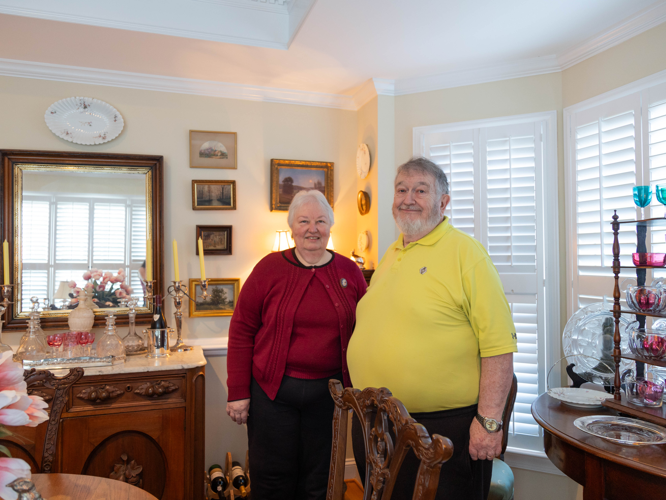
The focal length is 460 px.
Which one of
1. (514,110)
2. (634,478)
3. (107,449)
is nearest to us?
(634,478)

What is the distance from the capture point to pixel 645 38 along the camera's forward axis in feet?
7.18

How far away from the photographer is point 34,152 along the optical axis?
8.45 ft

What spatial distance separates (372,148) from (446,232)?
1.59 metres

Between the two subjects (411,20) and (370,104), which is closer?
(411,20)

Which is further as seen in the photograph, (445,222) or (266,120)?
(266,120)

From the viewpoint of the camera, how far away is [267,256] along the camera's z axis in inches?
78.2

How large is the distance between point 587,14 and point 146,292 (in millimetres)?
2709

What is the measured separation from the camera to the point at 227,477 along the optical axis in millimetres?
2712

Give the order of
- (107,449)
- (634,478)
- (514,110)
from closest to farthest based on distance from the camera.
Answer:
(634,478), (107,449), (514,110)

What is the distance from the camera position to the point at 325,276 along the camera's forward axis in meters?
1.90

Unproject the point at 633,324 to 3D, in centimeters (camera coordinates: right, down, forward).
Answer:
(123, 31, 194)

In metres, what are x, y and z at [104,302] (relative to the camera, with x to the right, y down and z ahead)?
(-1.34, 0.31, 2.68)

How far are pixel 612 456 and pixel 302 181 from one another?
2.27 metres

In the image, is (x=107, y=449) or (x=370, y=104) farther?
(x=370, y=104)

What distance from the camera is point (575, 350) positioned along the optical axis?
216 centimetres

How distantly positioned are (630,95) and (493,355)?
65.8 inches

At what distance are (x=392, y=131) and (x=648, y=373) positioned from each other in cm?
189

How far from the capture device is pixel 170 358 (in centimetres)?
246

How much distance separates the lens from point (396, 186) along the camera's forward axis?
1676mm

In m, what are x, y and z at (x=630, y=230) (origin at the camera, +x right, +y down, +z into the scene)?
(1.41, -0.09, 2.25)

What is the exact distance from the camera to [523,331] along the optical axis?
8.74 ft

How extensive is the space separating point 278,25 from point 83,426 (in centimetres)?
227
